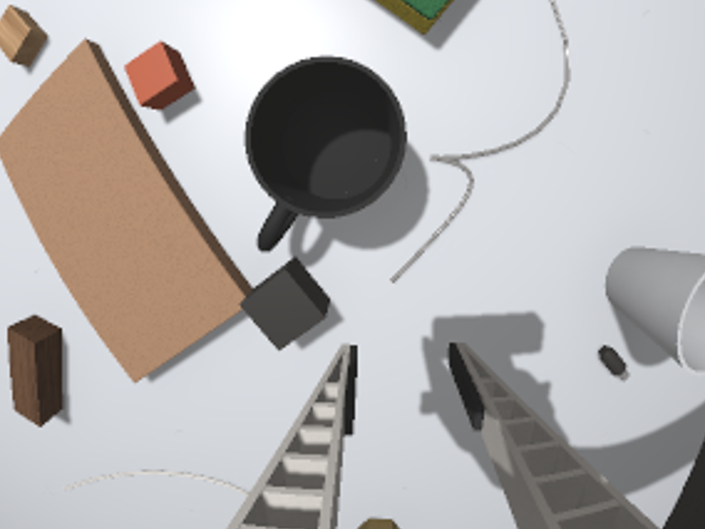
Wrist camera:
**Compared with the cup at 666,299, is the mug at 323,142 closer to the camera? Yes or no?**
No

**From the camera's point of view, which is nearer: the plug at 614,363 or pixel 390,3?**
Pixel 390,3

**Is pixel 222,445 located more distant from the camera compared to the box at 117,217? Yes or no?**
Yes

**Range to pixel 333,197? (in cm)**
29.3 centimeters

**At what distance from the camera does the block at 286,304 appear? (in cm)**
27.3 centimeters

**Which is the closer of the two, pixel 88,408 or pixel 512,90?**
Pixel 512,90

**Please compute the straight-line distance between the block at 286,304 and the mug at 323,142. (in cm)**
11.3 centimeters

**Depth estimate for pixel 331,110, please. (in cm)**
27.9 centimeters

